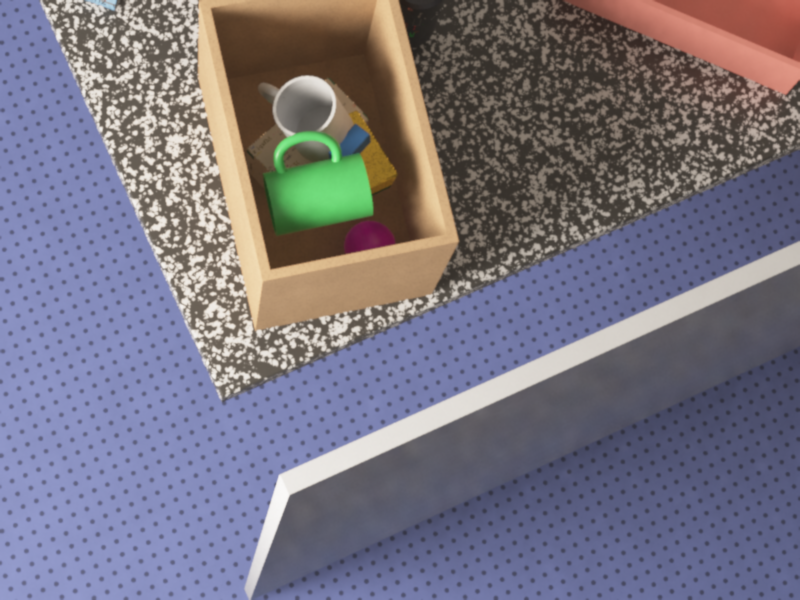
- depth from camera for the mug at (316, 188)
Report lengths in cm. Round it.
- The camera is 187 centimetres from the mug at (316, 188).
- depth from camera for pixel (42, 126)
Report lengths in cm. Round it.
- The camera is 297 centimetres from pixel (42, 126).
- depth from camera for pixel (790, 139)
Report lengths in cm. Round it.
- The camera is 216 centimetres from pixel (790, 139).
